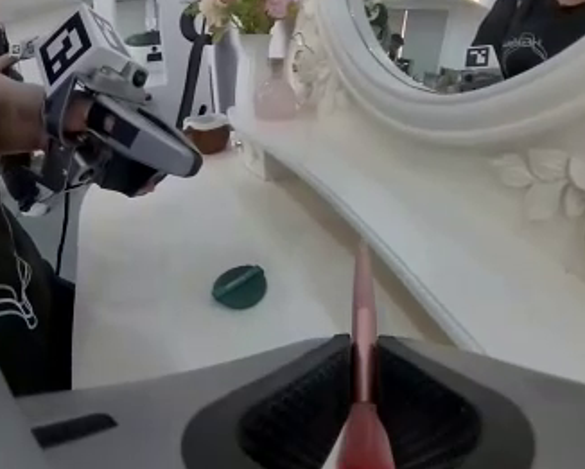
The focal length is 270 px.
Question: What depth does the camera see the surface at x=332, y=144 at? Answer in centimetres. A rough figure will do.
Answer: The photo places the surface at x=332, y=144 at a depth of 38 centimeters.

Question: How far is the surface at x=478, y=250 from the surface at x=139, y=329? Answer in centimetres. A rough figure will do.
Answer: The surface at x=478, y=250 and the surface at x=139, y=329 are 32 centimeters apart.

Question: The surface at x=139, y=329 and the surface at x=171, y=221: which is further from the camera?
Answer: Of the pair the surface at x=139, y=329 and the surface at x=171, y=221, the one farther out is the surface at x=171, y=221.

